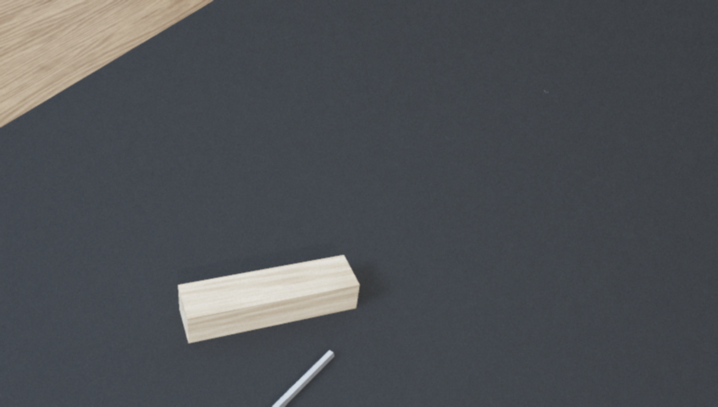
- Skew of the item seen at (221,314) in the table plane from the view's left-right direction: 21 degrees
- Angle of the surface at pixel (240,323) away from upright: 0 degrees
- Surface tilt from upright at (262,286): 90 degrees
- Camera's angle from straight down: 52 degrees
